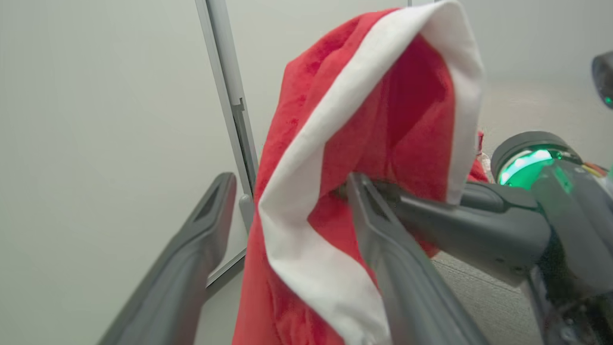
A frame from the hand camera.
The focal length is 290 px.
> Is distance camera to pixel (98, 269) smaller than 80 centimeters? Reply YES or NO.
YES
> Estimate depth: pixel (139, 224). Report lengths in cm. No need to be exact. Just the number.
61
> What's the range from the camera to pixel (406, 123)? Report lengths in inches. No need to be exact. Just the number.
4
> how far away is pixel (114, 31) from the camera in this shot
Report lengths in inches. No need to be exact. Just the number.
20
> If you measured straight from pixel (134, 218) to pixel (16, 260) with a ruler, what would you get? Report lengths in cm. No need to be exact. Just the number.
19
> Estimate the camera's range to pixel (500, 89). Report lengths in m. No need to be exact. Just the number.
0.95
